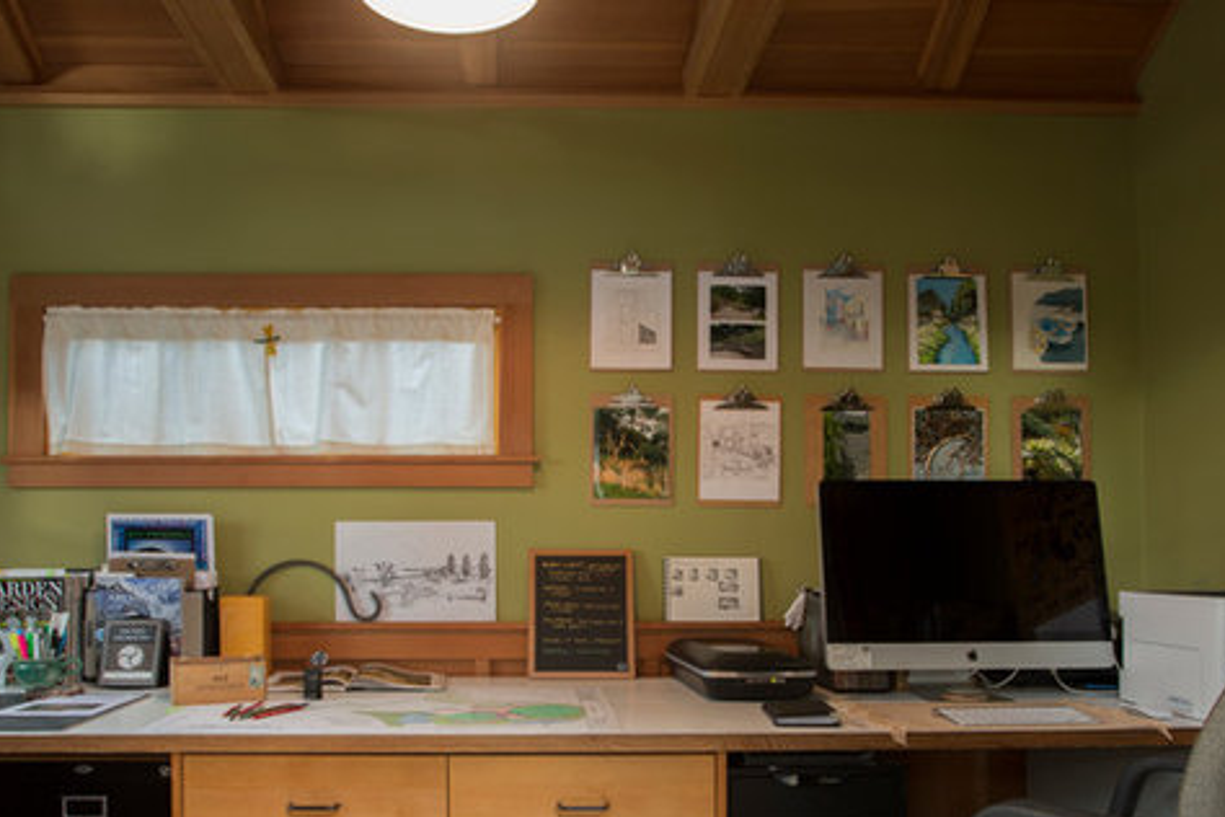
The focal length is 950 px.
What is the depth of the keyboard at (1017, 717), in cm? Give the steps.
Opposite edges: (939, 715), (1091, 716)
Physical size ≈ 33.5 cm
Size in pixels = √((1091 − 939)² + (716 − 715)²) = 152 px
Distance = focal length × physical size ÷ size in pixels = 950 × 33.5 ÷ 152 = 209.4 cm
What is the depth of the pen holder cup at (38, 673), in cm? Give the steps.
Opposite edges: (11, 676), (67, 673)
Physical size ≈ 14.0 cm
Size in pixels = √((67 − 11)² + (676 − 673)²) = 56 px
Distance = focal length × physical size ÷ size in pixels = 950 × 14.0 ÷ 56 = 237.5 cm
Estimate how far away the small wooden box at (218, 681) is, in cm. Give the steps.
Opposite edges: (169, 682), (267, 679)
Physical size ≈ 23.6 cm
Size in pixels = √((267 − 169)² + (682 − 679)²) = 98 px
Distance = focal length × physical size ÷ size in pixels = 950 × 23.6 ÷ 98 = 228.8 cm
